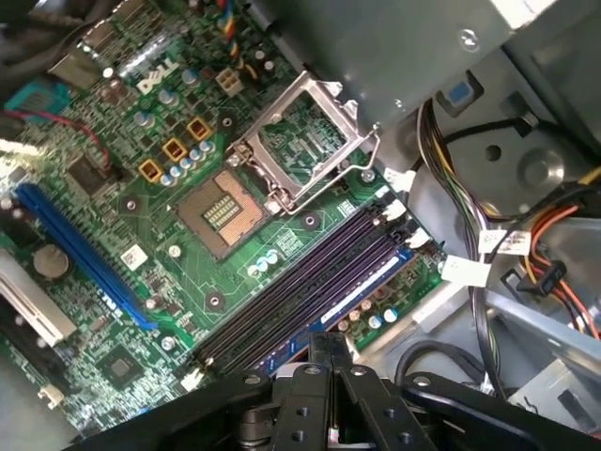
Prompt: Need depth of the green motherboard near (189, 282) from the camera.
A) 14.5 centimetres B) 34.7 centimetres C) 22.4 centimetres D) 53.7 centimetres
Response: C)

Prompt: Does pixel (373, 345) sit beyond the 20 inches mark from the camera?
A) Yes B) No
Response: B)

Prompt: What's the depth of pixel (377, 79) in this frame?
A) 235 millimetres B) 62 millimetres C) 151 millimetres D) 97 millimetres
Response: C)

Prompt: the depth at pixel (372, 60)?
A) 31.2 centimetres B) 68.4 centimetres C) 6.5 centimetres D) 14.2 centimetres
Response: D)

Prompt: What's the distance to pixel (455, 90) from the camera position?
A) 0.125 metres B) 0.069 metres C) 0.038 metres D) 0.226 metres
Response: D)

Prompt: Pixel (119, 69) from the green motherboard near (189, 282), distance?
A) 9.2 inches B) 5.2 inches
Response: B)

